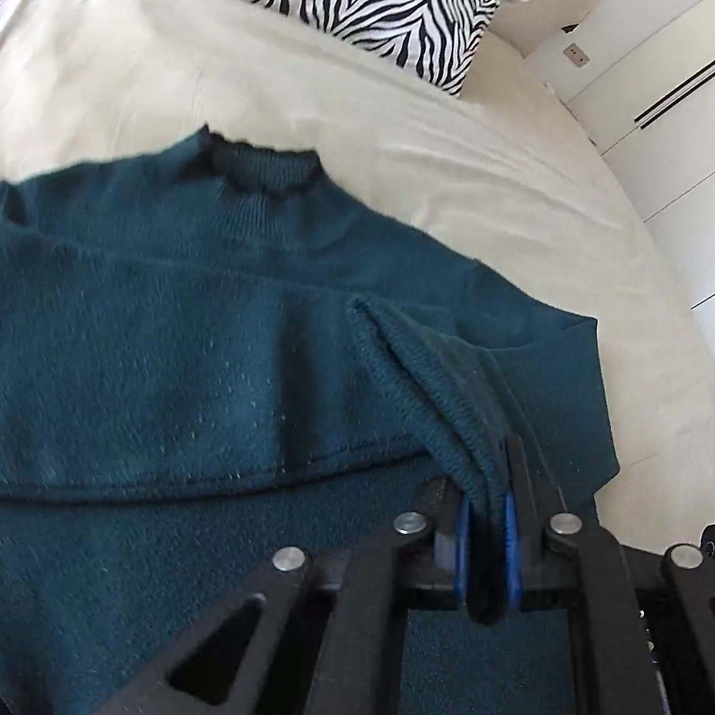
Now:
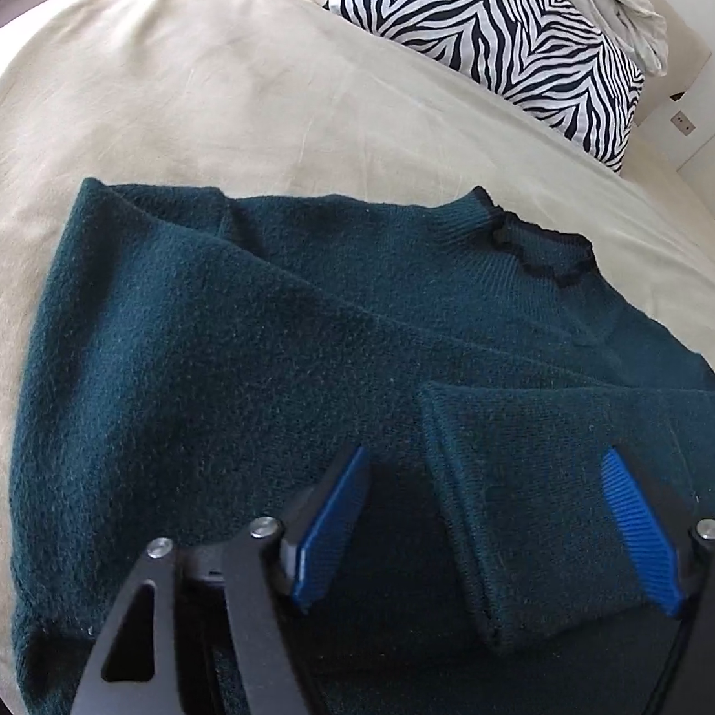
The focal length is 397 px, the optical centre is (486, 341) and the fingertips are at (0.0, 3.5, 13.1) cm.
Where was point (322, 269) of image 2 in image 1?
[58, 222]
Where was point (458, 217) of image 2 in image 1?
[172, 154]
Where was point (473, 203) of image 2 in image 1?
[192, 138]
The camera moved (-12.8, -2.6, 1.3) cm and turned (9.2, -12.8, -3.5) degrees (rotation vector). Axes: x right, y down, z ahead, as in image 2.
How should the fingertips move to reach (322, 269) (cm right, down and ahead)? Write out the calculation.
In image 1: (58, 222)
Lens distortion: too large to triangulate
Estimated depth ≈ 14.7 cm
Right of the camera ≈ -6.5 cm
Down from the camera ≈ -2.9 cm
From the fingertips = (right, down, depth) − fingertips = (-6.5, -2.9, 14.7) − (0.0, 3.5, 13.1) = (-6.5, -6.4, 1.6) cm
Between the fingers? no
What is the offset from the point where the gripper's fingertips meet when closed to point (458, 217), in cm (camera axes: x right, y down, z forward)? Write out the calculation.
In image 1: (172, 154)
Lens distortion: too large to triangulate
Estimated depth ≈ 21.0 cm
Right of the camera ≈ -1.6 cm
Down from the camera ≈ -6.8 cm
From the fingertips = (right, down, depth) − fingertips = (-1.6, -6.8, 21.0) − (0.0, 3.5, 13.1) = (-1.6, -10.3, 7.9) cm
Between the fingers? no
